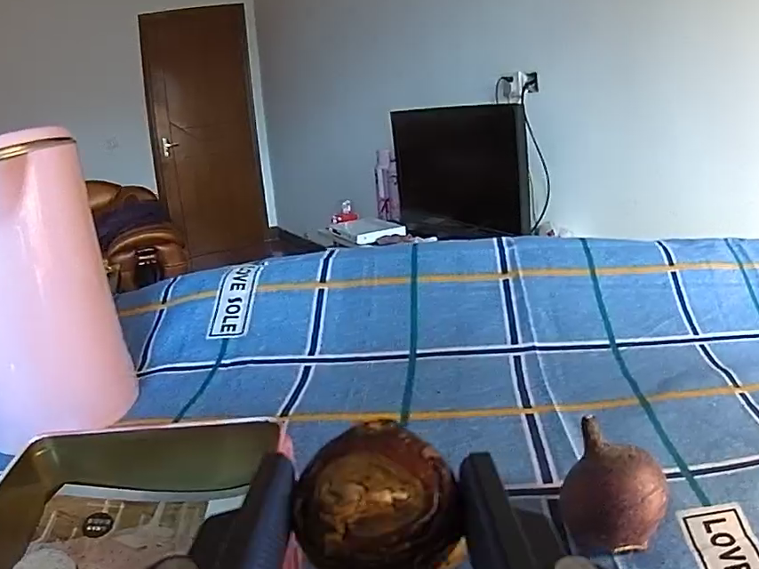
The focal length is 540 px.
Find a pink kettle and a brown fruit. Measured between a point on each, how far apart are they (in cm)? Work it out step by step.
Pink kettle: at (37, 334), depth ≈ 31.4 cm
Brown fruit: at (379, 515), depth ≈ 10.5 cm
Offset in the image plane ≈ 23.0 cm
Depth offset = 31.4 - 10.5 = 20.9 cm
Total distance = √(offset in the image plane² + depth offset²) = √(23.0² + 20.9²) = 31.1 cm
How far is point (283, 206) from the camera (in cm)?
438.9
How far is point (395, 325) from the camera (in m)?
0.434
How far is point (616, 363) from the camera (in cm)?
37.4
